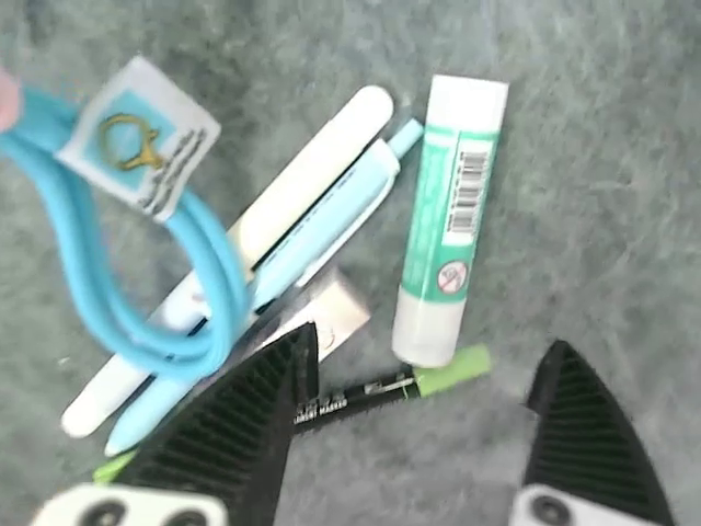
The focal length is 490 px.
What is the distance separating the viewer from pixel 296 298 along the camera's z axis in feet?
0.517

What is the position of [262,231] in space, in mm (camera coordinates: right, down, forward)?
(-29, -9, 144)

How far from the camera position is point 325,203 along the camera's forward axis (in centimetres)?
14.3

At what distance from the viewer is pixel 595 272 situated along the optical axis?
0.162 metres

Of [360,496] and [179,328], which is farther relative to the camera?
[360,496]

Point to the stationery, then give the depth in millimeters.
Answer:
(455, 209), 139 millimeters

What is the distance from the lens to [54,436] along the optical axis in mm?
171

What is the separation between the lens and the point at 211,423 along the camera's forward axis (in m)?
0.094

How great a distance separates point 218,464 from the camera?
0.085 m

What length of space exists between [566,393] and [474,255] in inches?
2.38

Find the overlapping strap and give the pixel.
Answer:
[85,263]

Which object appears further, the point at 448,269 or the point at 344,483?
the point at 344,483

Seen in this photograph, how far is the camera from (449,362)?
0.163m

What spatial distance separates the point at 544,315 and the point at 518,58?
81mm

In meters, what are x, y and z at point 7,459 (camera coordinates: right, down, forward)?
(-0.124, 0.069, 0.173)

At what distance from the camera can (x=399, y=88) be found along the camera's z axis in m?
0.141

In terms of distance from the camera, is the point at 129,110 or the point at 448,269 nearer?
the point at 129,110

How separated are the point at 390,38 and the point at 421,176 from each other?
0.039 metres

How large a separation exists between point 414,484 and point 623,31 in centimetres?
16.5
